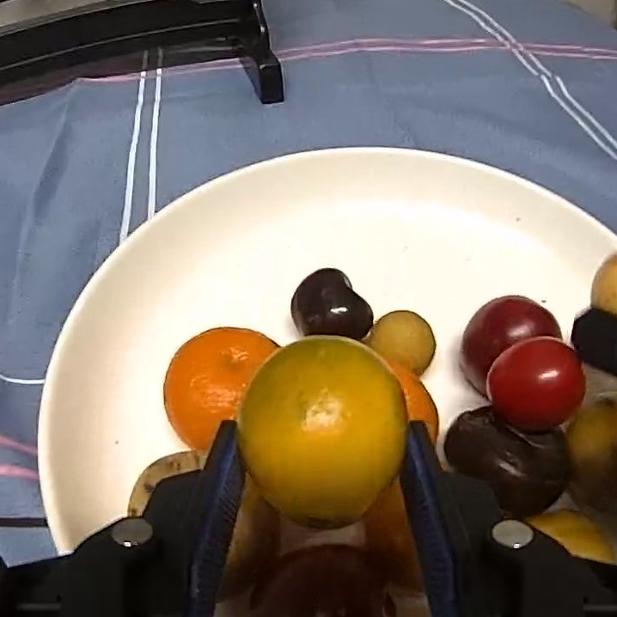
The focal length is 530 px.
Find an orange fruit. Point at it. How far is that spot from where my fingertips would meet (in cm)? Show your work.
Where the fingertips would meet: at (318, 436), depth ~ 13.1 cm
Orange fruit: at (212, 368), depth ~ 15.7 cm
Ahead = object depth - fingertip depth = 15.7 - 13.1 = 2.6 cm
Right of the fingertips ~ -3.2 cm
Down from the fingertips ~ -1.4 cm
Straight-line distance = sqrt(ahead**2 + right**2 + down**2) = sqrt(2.6**2 + (-3.2)**2 + (-1.4)**2) = 4.4 cm
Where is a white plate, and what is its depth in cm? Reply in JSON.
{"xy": [436, 235], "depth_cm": 24.6}
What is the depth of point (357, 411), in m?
0.100
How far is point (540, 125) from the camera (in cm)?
32.8
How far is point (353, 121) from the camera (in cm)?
33.1
